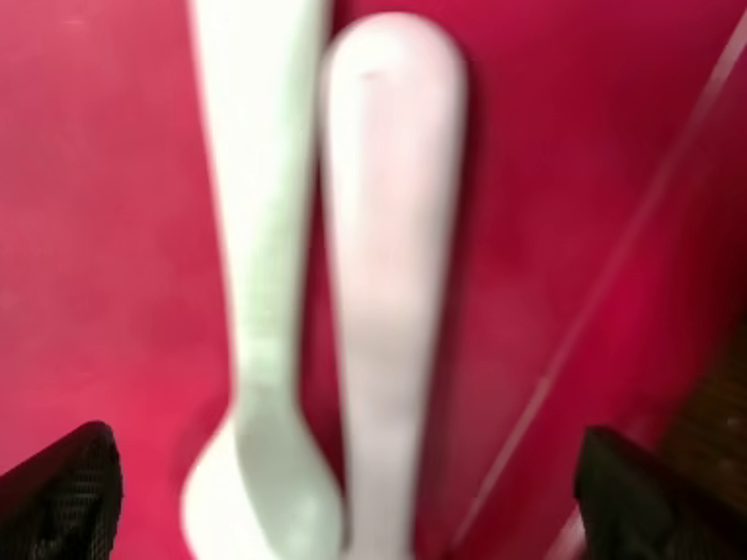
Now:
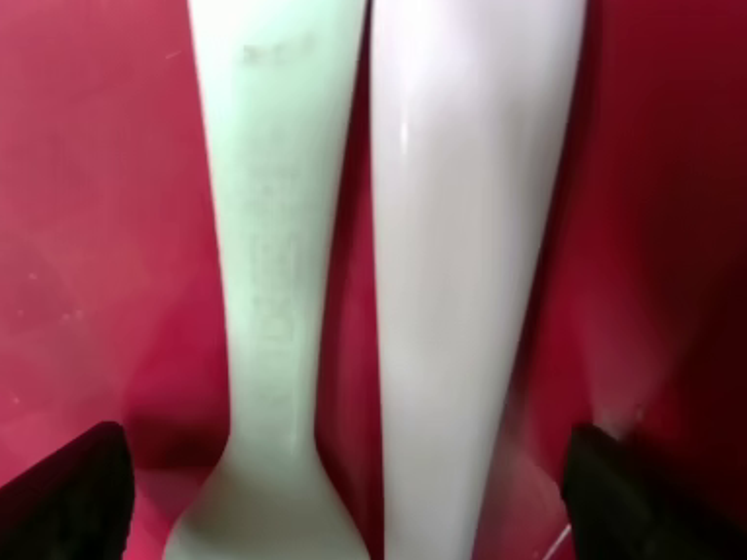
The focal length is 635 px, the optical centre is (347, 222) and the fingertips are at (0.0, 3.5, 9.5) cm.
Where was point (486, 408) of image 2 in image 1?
[417, 377]
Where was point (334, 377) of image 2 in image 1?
[311, 350]
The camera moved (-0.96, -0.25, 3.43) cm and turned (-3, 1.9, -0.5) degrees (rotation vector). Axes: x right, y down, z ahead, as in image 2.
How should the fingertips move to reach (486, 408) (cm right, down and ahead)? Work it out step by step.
In image 1: (417, 377)
Lens distortion: small
With the camera's turn undone = (417, 377) rotated by (3, -1.9, 0.5) degrees = (394, 342)
Parallax in x = 394 - 486 = -92 px
Pixels from centre = 394 - 347 = 47 px
Depth = (focal length * move right - pixels from centre * move ahead) / parallax = (635 * (-0.96) - 47 * 3.43) / (-92) = (-609.6 - 161.21) / (-92) = -770.81 / (-92) = 8.4 cm
Right of the camera = (x - centre x) * depth / focal length = (486 - 347) * 8.4 / 635 = 1.8 cm
Down from the camera = (y - centre y) * depth / focal length = (408 - 222) * 8.4 / 635 = 2.5 cm
Offset = (right, down, depth) - fingertips = (1.8, 2.5, 8.4) - (0.0, 3.5, 9.5) = (1.8, -1.0, -1.1) cm
Between the fingers? maybe
